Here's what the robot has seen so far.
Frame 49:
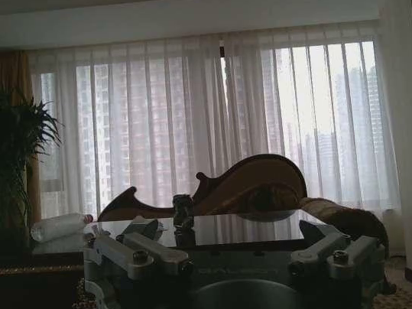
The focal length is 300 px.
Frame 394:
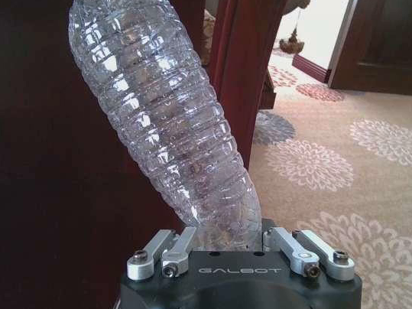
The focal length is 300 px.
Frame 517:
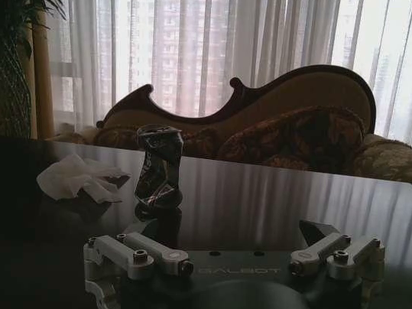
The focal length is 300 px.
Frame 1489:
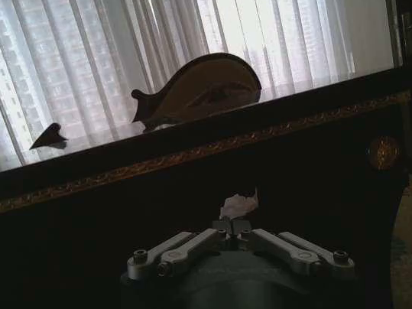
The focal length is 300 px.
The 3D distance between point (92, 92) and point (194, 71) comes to 78 cm.
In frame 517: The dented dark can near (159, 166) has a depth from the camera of 36 cm.
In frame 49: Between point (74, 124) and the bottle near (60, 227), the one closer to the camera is the bottle near (60, 227).
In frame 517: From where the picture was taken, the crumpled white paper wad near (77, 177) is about 40 cm away.
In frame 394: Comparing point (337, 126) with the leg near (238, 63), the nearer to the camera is the leg near (238, 63).
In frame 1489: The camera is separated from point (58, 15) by 185 cm.
